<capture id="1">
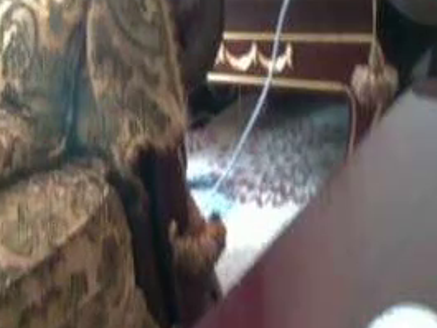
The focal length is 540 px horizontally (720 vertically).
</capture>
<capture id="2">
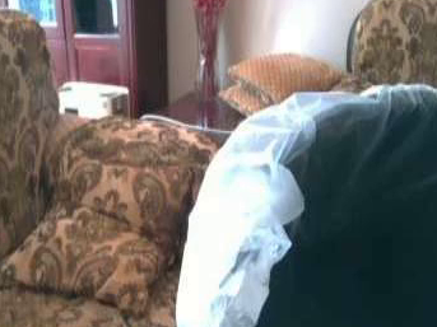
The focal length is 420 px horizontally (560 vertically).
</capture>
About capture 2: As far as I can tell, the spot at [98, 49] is 2362 mm from the camera.
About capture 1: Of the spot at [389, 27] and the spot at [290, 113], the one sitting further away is the spot at [290, 113].
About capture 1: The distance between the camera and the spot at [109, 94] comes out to 817 mm.
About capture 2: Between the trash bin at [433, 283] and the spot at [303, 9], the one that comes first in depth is the trash bin at [433, 283].
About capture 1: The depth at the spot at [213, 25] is 1005 mm.
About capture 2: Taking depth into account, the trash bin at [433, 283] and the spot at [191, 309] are 161 mm apart.
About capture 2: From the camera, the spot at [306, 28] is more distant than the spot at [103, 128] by 1071 mm.
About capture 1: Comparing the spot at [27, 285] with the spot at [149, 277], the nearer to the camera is the spot at [27, 285].
